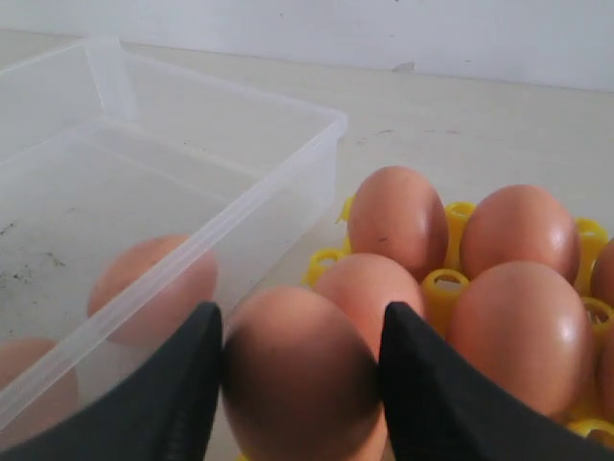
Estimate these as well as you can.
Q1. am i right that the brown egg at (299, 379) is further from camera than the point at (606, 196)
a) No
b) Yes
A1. a) No

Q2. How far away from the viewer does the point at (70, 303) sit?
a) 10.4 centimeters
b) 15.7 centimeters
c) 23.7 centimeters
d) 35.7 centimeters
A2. c) 23.7 centimeters

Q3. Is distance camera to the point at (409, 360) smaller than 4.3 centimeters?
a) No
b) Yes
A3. a) No

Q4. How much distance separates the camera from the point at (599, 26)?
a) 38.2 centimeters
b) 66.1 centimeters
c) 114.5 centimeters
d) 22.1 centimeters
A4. a) 38.2 centimeters

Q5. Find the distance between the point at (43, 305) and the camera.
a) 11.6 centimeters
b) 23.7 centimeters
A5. b) 23.7 centimeters

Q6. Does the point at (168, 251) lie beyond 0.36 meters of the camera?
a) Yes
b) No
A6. b) No

